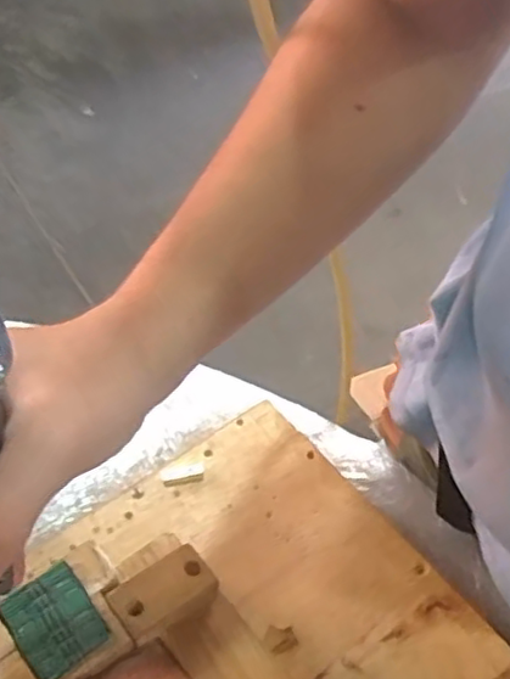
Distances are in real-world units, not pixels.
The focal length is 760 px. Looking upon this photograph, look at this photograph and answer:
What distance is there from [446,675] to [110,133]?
1.779 m

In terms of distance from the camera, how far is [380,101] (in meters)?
0.360

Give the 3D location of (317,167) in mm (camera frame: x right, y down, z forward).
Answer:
(27, -75, 346)

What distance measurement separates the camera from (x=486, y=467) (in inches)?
14.79

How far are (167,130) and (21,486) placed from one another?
1967 millimetres

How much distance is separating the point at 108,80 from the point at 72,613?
1905mm

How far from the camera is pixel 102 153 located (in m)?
1.950

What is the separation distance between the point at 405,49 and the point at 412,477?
12.54 inches

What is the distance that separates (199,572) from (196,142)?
1813mm

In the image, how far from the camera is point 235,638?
0.430 m

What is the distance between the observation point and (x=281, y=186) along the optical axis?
13.34 inches

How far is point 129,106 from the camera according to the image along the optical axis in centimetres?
209.2

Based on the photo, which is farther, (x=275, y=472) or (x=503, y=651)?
(x=275, y=472)

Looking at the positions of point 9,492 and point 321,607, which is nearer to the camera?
point 9,492

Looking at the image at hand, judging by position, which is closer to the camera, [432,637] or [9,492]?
[9,492]

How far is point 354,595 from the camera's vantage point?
489mm

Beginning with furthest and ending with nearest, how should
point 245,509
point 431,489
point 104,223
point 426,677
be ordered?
point 104,223, point 431,489, point 245,509, point 426,677

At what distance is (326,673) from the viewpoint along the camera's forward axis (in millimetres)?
455

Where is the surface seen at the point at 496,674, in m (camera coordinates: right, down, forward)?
(0.150, 0.210, 0.469)

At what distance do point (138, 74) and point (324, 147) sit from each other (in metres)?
1.963

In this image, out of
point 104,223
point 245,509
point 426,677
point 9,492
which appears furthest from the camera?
point 104,223

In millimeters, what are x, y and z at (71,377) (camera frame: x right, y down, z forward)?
(-68, 14, 277)

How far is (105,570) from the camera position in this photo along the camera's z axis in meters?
0.434
